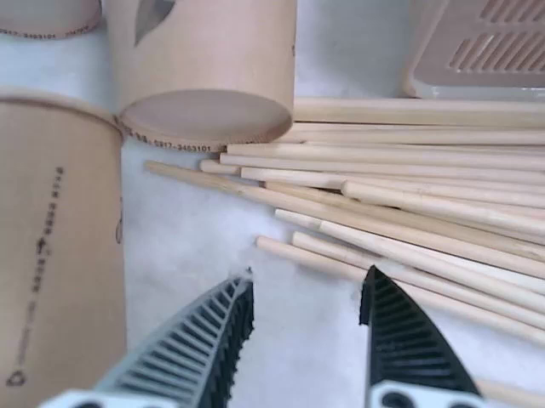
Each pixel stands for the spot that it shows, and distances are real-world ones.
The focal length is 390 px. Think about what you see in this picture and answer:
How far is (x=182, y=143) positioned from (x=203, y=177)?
1.8 cm

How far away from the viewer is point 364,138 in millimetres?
156

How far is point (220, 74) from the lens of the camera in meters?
0.10

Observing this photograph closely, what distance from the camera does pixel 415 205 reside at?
0.15m

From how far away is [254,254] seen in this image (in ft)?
0.53

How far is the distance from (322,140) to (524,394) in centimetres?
12.8

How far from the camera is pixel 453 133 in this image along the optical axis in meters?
0.15

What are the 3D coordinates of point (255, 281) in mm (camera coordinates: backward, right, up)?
(-160, -3, -33)

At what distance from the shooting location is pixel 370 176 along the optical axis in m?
0.16

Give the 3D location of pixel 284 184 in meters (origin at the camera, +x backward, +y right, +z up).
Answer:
(-0.162, 0.009, 0.007)

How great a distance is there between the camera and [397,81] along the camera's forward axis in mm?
166

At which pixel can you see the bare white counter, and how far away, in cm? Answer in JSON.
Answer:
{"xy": [197, 239], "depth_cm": 16.3}

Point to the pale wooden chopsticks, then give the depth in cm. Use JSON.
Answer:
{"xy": [409, 195], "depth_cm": 15.0}

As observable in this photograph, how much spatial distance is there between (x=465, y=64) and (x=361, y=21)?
46 millimetres

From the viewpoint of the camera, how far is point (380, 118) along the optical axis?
0.510 feet

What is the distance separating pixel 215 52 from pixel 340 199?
3.14 inches
